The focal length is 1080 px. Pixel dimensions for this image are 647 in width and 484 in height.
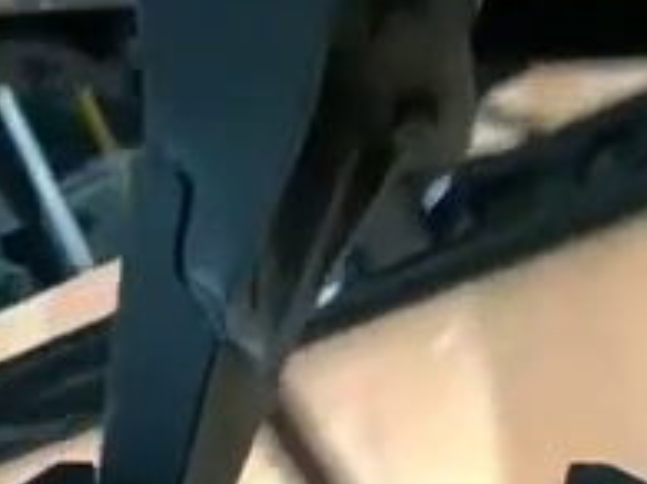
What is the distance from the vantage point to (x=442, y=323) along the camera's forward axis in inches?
18.86

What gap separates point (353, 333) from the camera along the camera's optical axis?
0.507 m

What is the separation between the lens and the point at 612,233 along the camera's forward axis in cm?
47.6

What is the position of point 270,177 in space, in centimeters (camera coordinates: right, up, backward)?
(-0.5, 0.6, -9.7)

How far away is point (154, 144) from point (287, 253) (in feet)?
0.058

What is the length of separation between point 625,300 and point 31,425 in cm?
30.4

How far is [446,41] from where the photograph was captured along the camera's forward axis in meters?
0.114

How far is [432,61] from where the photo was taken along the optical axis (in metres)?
0.118

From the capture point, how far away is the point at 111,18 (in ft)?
0.455

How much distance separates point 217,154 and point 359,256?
16.47 inches

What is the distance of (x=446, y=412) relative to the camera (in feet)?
1.406

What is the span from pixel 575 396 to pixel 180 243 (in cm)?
32.7

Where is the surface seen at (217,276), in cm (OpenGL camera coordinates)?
(-1.0, -0.3, -9.7)

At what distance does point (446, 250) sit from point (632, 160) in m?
0.087

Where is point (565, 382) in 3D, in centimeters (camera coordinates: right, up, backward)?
(9.1, -5.4, -41.2)

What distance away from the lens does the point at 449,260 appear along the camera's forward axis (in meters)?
0.493

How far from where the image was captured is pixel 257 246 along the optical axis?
9.7 cm
